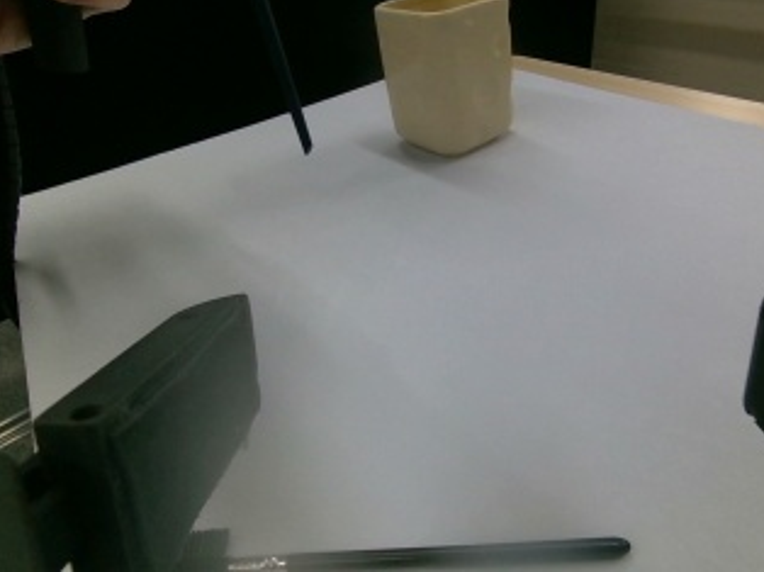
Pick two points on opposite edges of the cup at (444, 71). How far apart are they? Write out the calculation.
Real size ≈ 10.0 cm
Edges: (384, 76), (511, 66)
Size in the image = √((511 - 384)² + (76 - 66)²) = 127 px
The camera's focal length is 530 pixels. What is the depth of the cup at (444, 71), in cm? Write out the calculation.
Depth = focal length × real size / size in the image = 530 × 10.0 / 127 = 41.7 cm
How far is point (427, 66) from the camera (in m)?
0.381
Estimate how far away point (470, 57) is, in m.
0.384
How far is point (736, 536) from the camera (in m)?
0.172
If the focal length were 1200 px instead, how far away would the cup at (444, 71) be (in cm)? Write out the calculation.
Depth = focal length × real size / size in the image = 1200 × 10.0 / 127 = 94.5 cm
